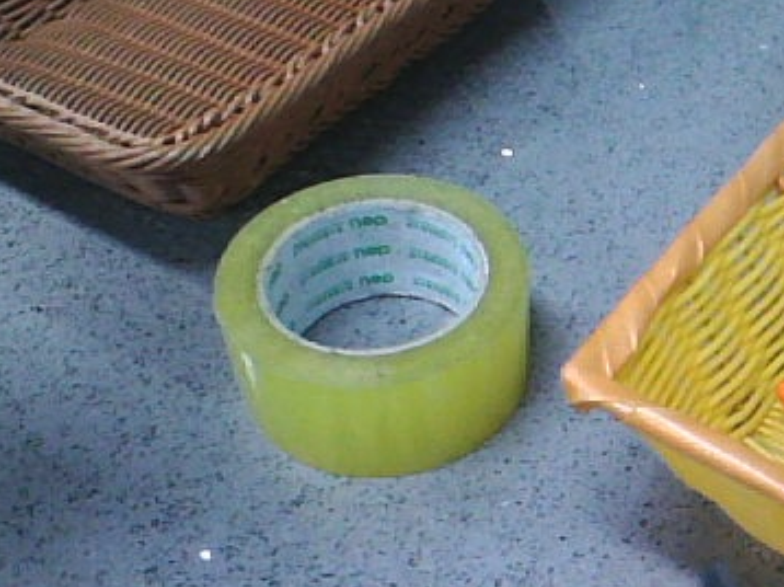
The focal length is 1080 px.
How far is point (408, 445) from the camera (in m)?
0.370
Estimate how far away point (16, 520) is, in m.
0.373
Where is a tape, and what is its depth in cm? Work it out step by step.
Location: (384, 410)
Edges: (222, 325), (526, 325)
Apparent size = 526 − 222 = 304 px
True size ≈ 10.4 cm
Distance = focal length × true size / apparent size = 1080 × 10.4 / 304 = 36.9 cm
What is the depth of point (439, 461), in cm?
38.1
